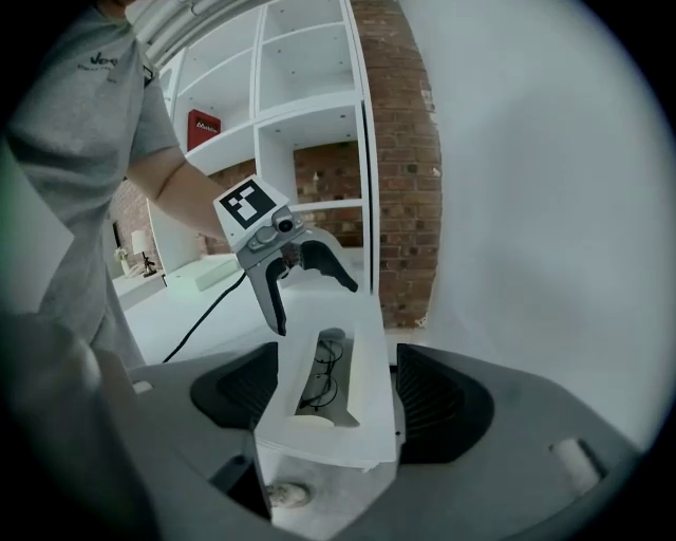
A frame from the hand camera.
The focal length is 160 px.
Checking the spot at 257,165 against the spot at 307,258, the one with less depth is the spot at 307,258.
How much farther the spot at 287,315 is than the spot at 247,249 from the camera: 19.6 cm.
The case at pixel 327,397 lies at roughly 19.1 cm from the camera.
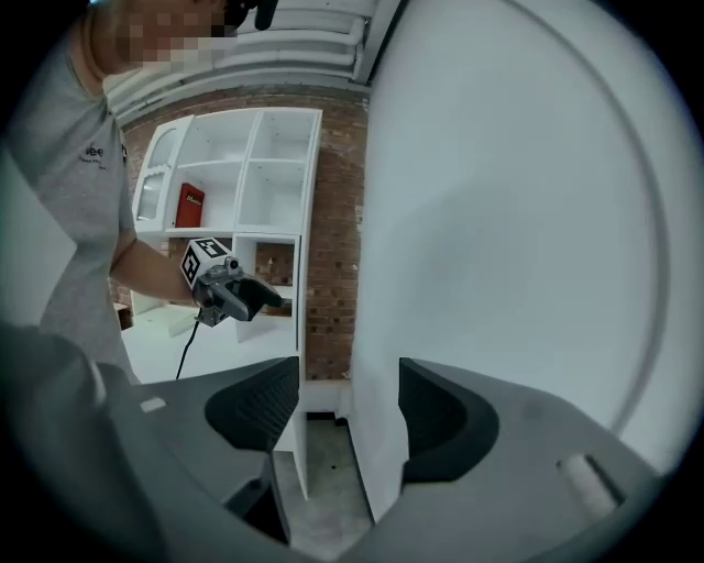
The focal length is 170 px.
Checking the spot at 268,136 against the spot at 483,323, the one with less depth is the spot at 483,323.
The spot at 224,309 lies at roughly 22.0 cm from the camera.
